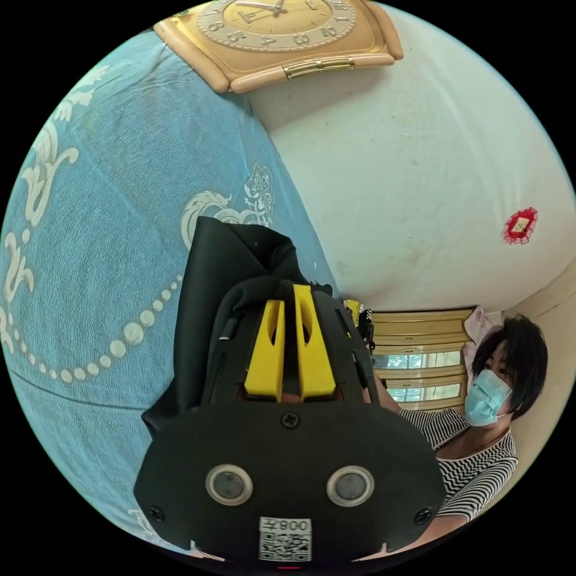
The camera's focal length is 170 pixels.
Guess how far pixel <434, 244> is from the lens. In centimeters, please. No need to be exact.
The camera is 72 centimeters from pixel <434, 244>.
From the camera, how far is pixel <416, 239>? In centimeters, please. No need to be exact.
Depth: 72 centimeters.
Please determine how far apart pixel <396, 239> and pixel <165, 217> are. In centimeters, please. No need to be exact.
Roughly 95 centimeters in a straight line.
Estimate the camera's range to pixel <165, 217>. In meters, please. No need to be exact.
It's roughly 0.16 meters from the lens.
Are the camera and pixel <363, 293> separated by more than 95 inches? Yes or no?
No.
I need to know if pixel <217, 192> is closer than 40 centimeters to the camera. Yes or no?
Yes.
